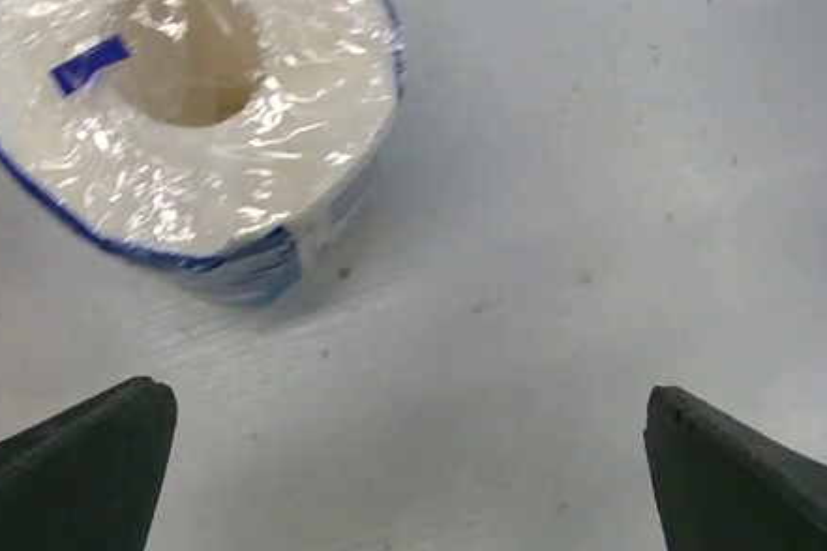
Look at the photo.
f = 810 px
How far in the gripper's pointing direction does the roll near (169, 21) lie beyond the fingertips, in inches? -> 3.7 in more.
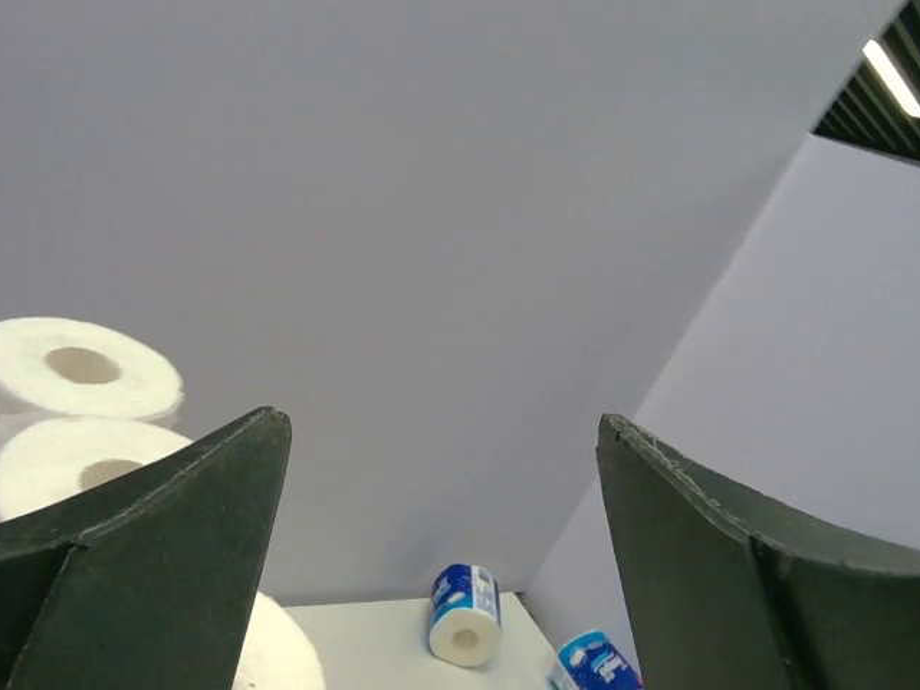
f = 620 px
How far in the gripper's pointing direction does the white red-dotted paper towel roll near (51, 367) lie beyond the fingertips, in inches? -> 5.2 in more.
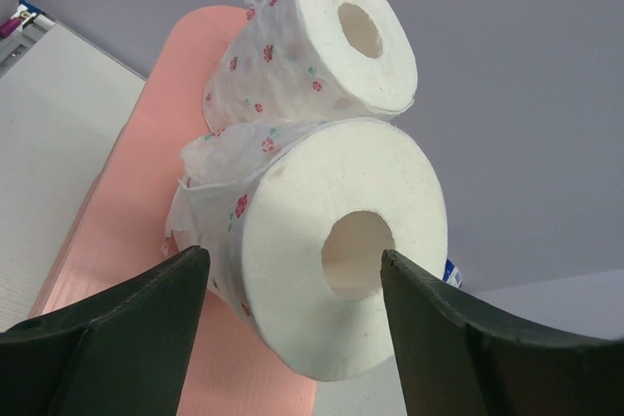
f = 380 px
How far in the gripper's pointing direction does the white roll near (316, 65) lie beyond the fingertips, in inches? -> 4.1 in more.
